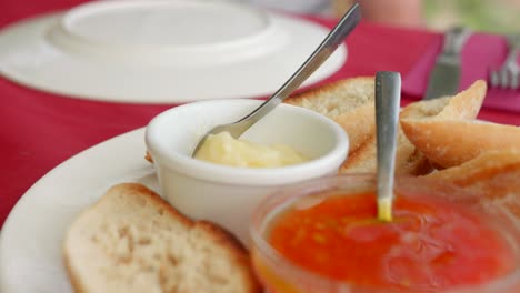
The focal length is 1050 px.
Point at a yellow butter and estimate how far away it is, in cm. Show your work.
Position in the image: (246, 152)
Edges: (200, 148), (307, 159)
Size in the image = √((307 − 200)² + (159 − 148)²) = 108 px
True size ≈ 4.5 cm
Depth = focal length × true size / size in the image = 1050 × 4.5 / 108 = 43.8 cm
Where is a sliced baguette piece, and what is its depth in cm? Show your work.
Position in the image: (418, 113)
Edges: (340, 172), (486, 86)
Size in the image = √((486 − 340)² + (172 − 86)²) = 169 px
True size ≈ 7.8 cm
Depth = focal length × true size / size in the image = 1050 × 7.8 / 169 = 48.5 cm
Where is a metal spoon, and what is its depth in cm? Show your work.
Position in the image: (295, 79)
Edges: (192, 154), (359, 17)
Size in the image = √((359 − 192)² + (154 − 17)²) = 216 px
True size ≈ 9.8 cm
Depth = focal length × true size / size in the image = 1050 × 9.8 / 216 = 47.6 cm
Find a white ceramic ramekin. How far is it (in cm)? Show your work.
Position in the image: (232, 181)
Edges: (157, 170), (348, 143)
Size in the image = √((348 − 157)² + (170 − 143)²) = 193 px
True size ≈ 8.0 cm
Depth = focal length × true size / size in the image = 1050 × 8.0 / 193 = 43.5 cm
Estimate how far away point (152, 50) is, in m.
0.669
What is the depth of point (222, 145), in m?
0.437
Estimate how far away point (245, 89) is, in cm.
63.4
